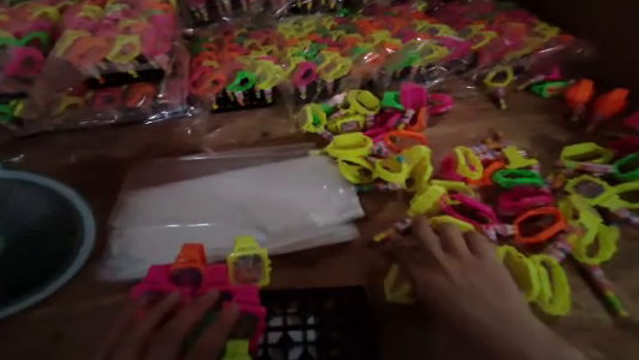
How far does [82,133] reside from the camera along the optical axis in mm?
465

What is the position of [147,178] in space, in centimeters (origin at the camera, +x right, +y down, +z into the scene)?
(-23.7, -0.4, 52.4)

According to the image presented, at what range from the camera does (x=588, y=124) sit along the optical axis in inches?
21.59

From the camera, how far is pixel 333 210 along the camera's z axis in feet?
1.539

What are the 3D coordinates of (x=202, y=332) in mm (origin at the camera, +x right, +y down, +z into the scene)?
(-78, 126, 290)

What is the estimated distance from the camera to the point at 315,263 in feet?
1.459

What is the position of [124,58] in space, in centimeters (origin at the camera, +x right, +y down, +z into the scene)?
(-25.7, -20.6, 44.3)

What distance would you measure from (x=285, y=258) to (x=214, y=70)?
1.164 ft

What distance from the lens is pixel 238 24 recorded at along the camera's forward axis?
61.3cm

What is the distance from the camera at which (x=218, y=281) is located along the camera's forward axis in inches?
13.19

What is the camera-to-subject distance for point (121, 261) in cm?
44.8

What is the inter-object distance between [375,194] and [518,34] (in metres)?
0.395

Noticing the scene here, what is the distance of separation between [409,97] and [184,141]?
33.5 cm

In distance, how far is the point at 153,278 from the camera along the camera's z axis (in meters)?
0.337

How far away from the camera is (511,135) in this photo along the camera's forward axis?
1.798 ft

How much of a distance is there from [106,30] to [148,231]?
33.2 centimetres

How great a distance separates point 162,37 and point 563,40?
0.612 metres
